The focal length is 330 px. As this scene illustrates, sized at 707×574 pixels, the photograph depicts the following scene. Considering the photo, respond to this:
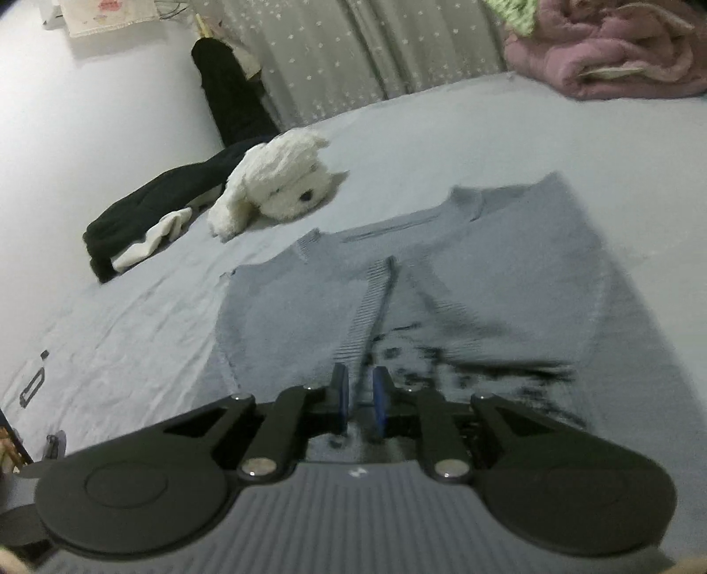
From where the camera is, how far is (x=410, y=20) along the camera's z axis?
4.917ft

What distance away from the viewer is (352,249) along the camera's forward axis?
12.23 inches

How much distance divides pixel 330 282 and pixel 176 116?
2.189 m

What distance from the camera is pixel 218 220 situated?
492mm

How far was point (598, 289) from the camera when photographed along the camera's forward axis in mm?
155

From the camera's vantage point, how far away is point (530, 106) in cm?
50.5

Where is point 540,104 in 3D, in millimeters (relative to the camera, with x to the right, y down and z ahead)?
(365, -374, 499)

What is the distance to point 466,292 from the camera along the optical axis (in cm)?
20.3

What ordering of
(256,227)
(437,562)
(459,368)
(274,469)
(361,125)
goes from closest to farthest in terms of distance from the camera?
(437,562) < (274,469) < (459,368) < (256,227) < (361,125)

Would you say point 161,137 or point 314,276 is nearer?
point 314,276

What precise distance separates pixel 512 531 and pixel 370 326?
0.594ft

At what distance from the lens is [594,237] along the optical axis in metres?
0.179

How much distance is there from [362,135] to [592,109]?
20.46 inches

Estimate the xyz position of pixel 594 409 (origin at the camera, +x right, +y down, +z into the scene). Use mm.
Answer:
(107, 53, 112)

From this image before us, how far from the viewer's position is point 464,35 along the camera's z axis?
148.3cm

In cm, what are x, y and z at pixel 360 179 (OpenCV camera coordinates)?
(0.5, -17.0, 47.4)

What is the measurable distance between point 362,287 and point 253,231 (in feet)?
0.914

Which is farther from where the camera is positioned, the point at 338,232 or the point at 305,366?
the point at 338,232

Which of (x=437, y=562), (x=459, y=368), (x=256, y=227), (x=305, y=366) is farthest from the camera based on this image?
(x=256, y=227)

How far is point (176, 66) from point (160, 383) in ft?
8.015

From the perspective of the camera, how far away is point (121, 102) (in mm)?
1348

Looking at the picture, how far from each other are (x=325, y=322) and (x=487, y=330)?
0.117m

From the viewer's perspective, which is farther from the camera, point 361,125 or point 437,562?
point 361,125
